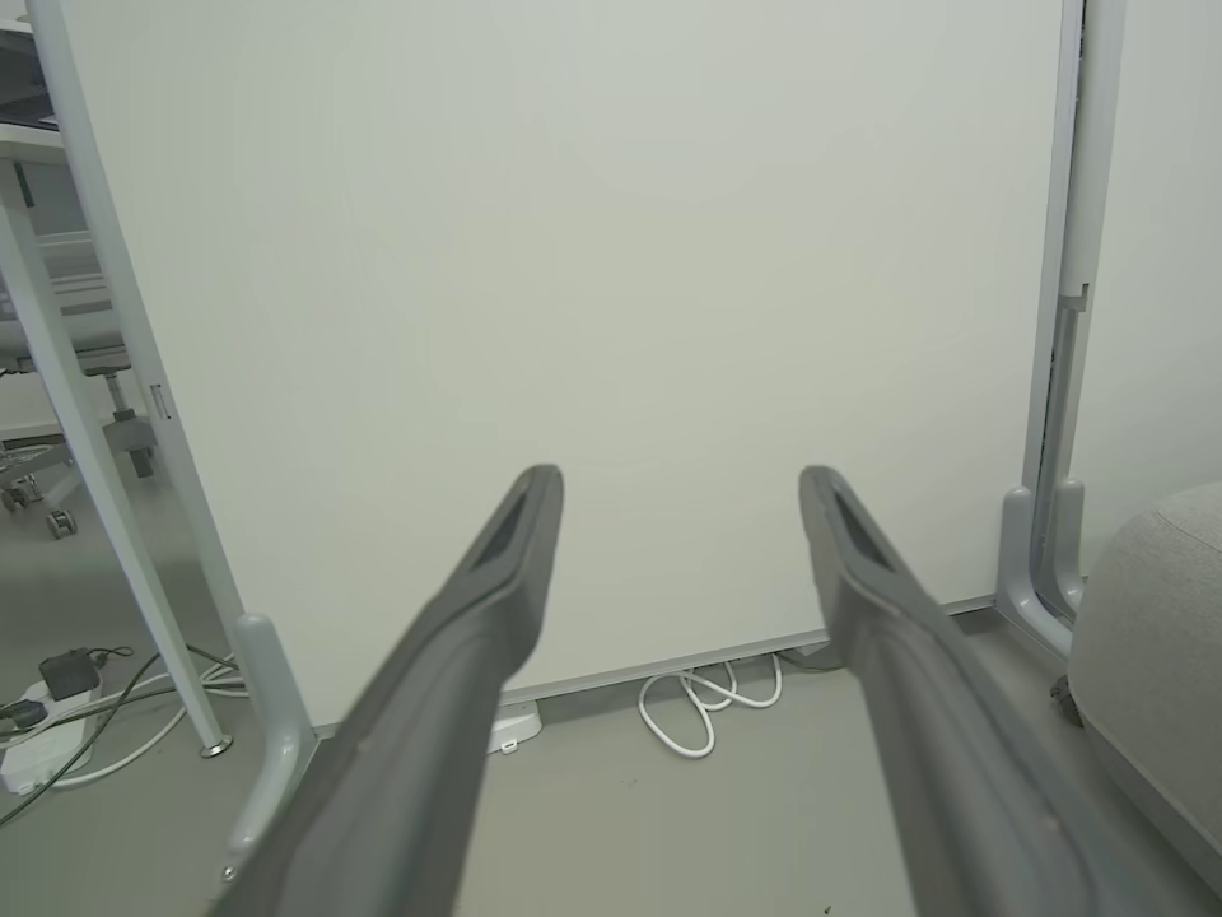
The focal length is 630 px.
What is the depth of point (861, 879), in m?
0.60
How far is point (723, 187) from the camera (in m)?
0.65
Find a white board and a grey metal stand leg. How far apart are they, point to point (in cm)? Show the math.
White board: pixel (619, 240), depth ≈ 64.4 cm
Grey metal stand leg: pixel (269, 676), depth ≈ 70.7 cm
Offset across the image ≈ 63.7 cm
Depth offset = 70.7 − 64.4 = 6.3 cm
Total distance = √(offset across the image² + depth offset²) = √(63.7² + 6.3²) = 64.0 cm
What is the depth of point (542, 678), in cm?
78.4
